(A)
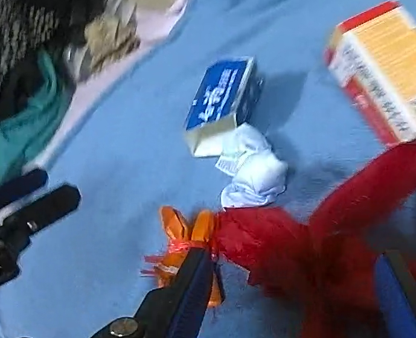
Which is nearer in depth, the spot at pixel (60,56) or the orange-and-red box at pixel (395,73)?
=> Going with the orange-and-red box at pixel (395,73).
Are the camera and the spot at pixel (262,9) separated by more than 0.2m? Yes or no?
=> Yes.
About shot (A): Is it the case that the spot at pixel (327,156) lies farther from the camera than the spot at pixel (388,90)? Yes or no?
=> Yes.
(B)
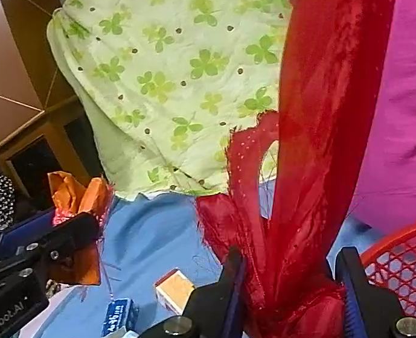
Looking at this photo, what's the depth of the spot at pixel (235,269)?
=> About 0.110m from the camera.
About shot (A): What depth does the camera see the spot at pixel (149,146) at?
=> The depth is 0.392m.
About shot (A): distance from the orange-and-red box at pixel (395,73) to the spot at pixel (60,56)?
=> I get 0.729m.
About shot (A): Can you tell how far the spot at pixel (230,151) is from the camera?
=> It's 0.286m away.
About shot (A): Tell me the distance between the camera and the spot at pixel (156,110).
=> The camera is 0.440m from the spot at pixel (156,110).
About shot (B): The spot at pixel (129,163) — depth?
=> Close to 1.378m.
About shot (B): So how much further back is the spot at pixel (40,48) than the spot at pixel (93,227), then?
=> Depth difference is 1.068m.
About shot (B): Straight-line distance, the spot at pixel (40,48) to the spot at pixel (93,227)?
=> 1.318m or so.
